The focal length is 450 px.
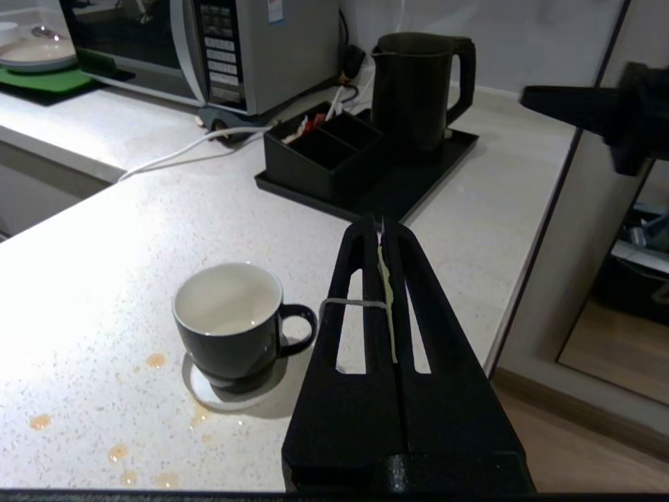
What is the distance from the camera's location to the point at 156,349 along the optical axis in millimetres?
457

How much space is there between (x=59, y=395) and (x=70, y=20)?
0.865 m

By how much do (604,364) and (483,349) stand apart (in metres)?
1.303

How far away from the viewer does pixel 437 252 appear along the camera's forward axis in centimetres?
58.8

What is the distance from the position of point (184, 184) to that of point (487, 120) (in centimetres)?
60.9

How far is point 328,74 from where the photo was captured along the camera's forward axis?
1.040m

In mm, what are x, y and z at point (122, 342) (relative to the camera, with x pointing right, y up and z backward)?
(-216, -94, -464)

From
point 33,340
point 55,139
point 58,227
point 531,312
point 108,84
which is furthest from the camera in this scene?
point 531,312

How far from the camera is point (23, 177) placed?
3.392 ft

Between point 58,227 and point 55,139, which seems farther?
point 55,139

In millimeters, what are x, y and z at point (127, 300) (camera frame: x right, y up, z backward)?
(-232, -56, -510)

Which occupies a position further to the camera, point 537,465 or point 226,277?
point 537,465

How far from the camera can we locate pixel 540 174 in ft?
2.475

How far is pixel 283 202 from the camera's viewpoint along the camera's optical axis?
0.674 m

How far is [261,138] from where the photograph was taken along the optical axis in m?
0.846

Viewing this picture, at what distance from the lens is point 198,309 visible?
397mm

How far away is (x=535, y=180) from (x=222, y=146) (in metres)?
0.540

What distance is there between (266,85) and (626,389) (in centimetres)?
116.7

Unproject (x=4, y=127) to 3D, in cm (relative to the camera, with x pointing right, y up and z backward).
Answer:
(-65.2, 24.4, -90.0)

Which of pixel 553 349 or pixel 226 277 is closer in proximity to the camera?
pixel 226 277

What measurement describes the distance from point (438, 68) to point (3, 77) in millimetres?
982

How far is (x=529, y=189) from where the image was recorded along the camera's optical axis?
717mm

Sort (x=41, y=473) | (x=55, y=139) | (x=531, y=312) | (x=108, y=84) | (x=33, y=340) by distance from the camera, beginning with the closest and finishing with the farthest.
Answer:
1. (x=41, y=473)
2. (x=33, y=340)
3. (x=55, y=139)
4. (x=108, y=84)
5. (x=531, y=312)
